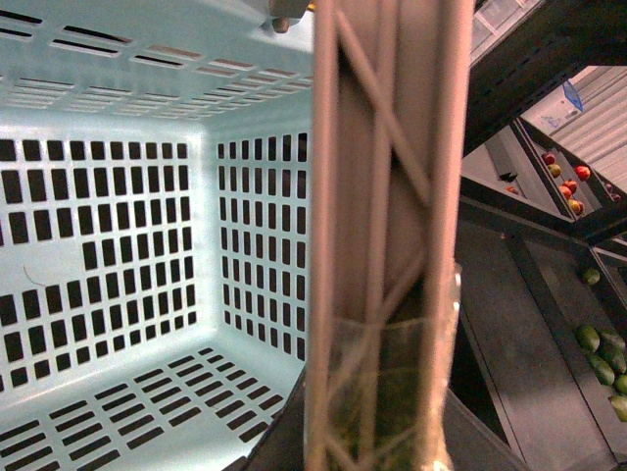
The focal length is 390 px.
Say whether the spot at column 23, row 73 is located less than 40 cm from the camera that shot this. Yes
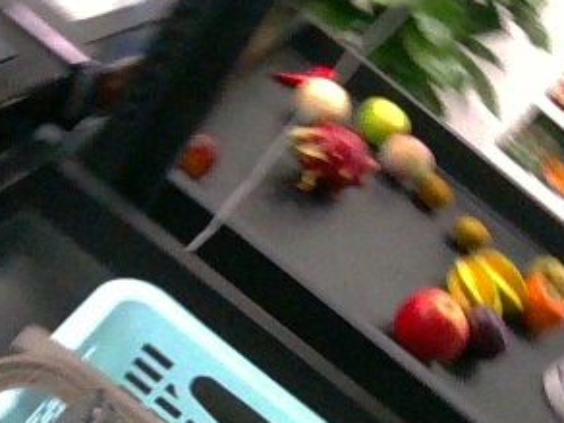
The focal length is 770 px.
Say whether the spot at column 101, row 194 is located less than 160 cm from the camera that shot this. Yes
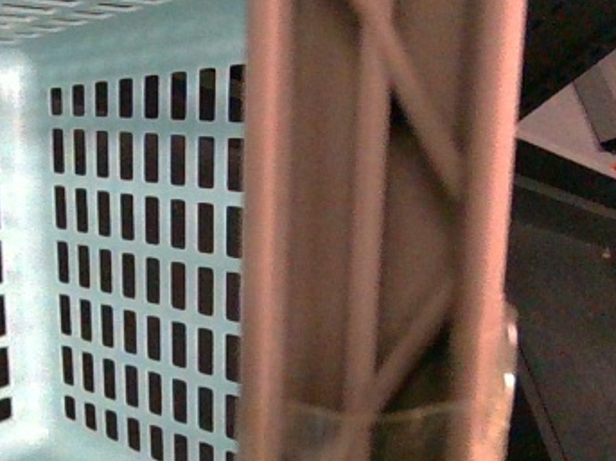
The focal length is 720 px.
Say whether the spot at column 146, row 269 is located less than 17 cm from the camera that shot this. No
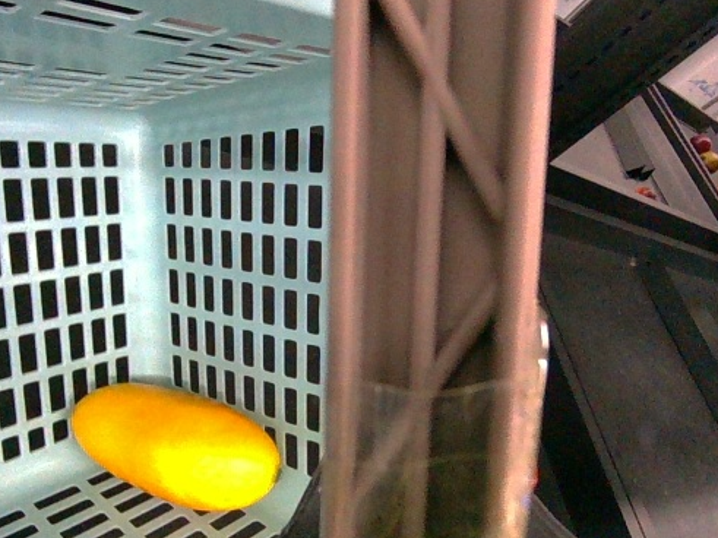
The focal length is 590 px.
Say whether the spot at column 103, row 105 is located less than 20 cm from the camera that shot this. No
